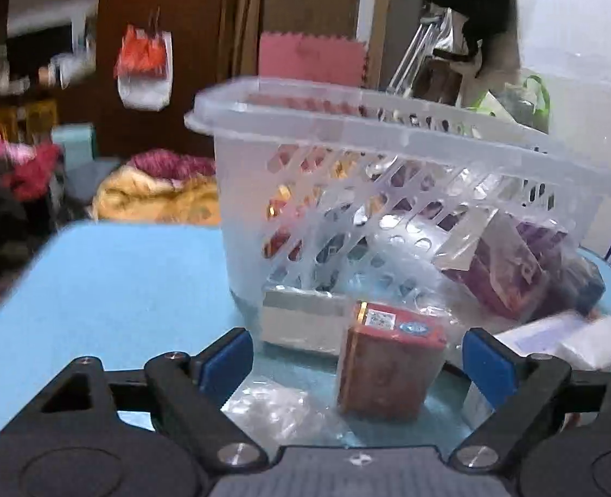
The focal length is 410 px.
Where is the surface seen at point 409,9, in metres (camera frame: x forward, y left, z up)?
(2.138, -0.605, 1.484)

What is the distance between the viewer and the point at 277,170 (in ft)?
0.702

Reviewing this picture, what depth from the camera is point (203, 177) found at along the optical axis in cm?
117.0

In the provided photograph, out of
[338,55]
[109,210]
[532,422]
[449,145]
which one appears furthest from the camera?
[338,55]

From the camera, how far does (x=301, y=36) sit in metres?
2.476

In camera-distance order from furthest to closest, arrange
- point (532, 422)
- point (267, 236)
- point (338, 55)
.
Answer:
point (338, 55)
point (267, 236)
point (532, 422)

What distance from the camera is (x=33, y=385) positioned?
177 millimetres

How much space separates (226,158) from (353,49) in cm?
270.3

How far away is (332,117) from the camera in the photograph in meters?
0.190

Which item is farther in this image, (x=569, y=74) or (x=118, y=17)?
(x=118, y=17)

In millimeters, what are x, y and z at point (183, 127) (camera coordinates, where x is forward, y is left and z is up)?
(2271, 739, 710)

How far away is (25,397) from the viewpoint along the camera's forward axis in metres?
0.168

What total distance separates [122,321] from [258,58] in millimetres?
2615

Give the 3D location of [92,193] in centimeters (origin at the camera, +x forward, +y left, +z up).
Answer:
(114.2, 67.4, 16.8)

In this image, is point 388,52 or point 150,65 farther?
point 388,52

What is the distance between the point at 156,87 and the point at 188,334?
2.253 metres

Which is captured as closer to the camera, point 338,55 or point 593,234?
point 593,234

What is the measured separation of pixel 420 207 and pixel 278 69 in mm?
2615

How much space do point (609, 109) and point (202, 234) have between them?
94.8cm

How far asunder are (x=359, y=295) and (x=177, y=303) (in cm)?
12.0

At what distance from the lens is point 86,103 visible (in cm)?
213.1

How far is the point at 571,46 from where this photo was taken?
830mm

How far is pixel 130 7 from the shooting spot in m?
1.910
